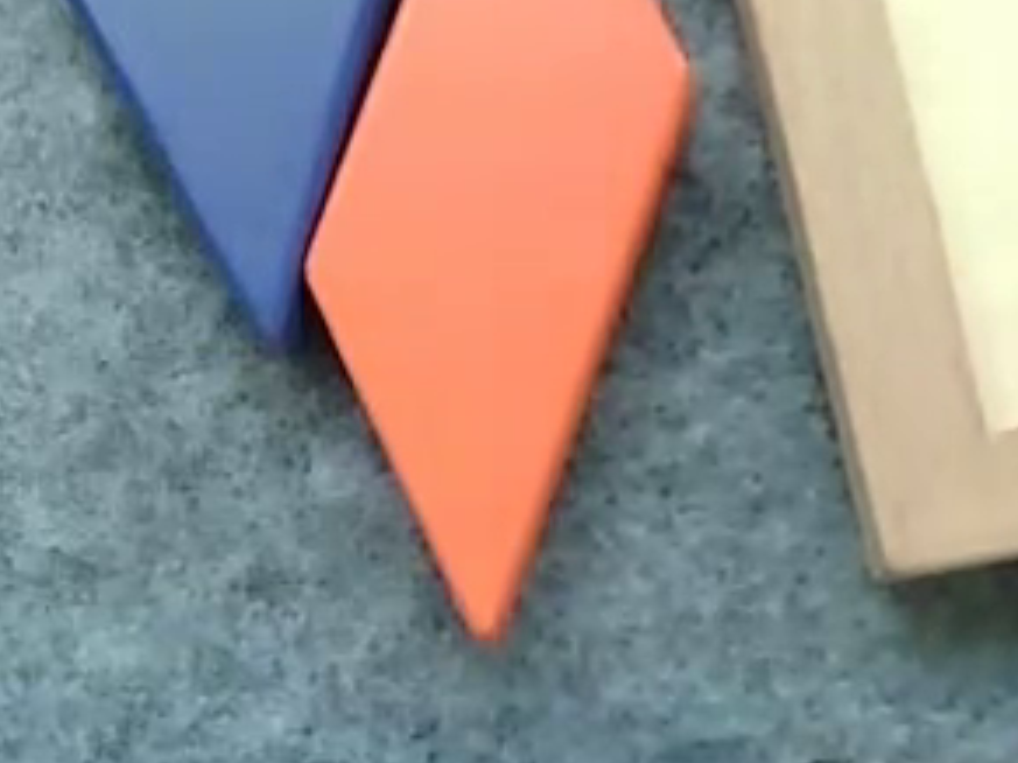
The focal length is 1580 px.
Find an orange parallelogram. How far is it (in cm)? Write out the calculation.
Position in the image: (502, 176)
Edge pixels: (346, 146), (639, 252)
Size in pixels = sqrt((639 - 346)^2 + (252 - 146)^2) = 312 px
Actual size: about 2.5 cm
Depth = focal length * actual size / size in pixels = 1580 * 2.5 / 312 = 12.7 cm
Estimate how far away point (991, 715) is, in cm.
12.5
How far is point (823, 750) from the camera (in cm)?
12.6
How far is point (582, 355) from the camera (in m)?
0.122
